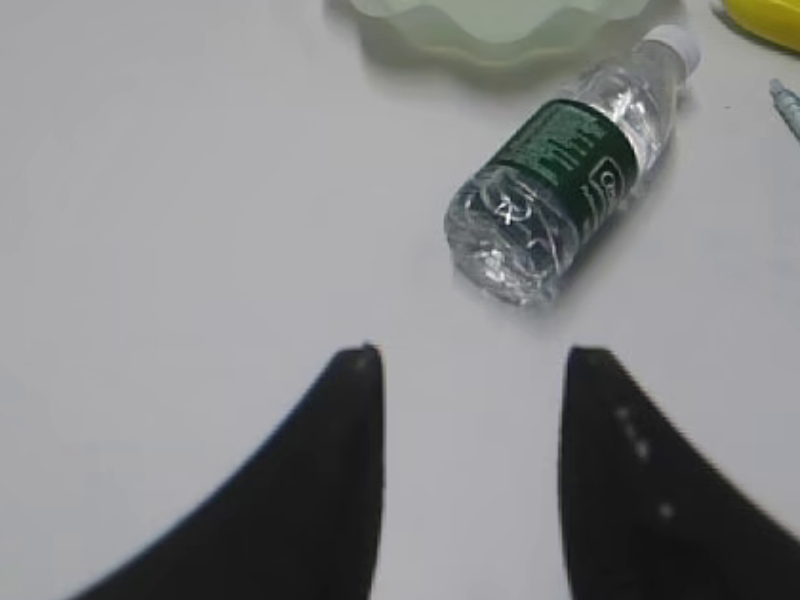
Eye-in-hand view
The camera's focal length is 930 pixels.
How wide is the bottle, for grasping purposes? Report lengths in meters. -> roughly 0.063 m
What's the camera depth reading for the bottle? Report lengths in meters. -> roughly 0.412 m
